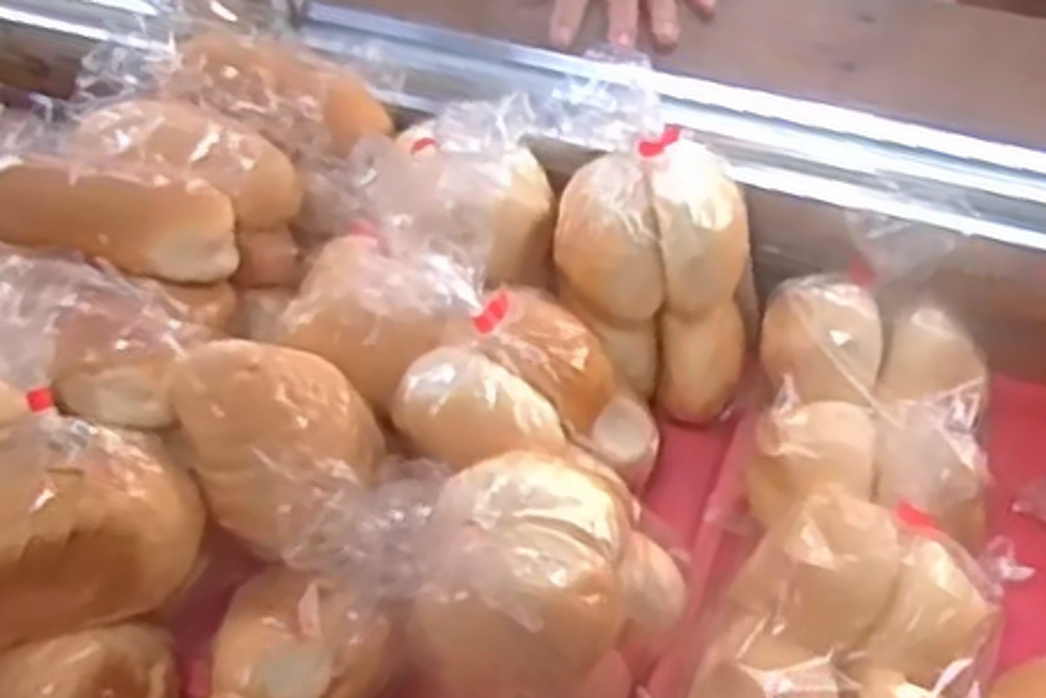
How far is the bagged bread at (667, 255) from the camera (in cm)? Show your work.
Edges: (669, 125), (695, 422)
Real span ≈ 15.5 cm
Apparent span = √((695 − 669)² + (422 − 125)²) = 298 px
Focal length ≈ 1320 px
Depth = focal length × real span / apparent span = 1320 × 15.5 / 298 = 68.7 cm
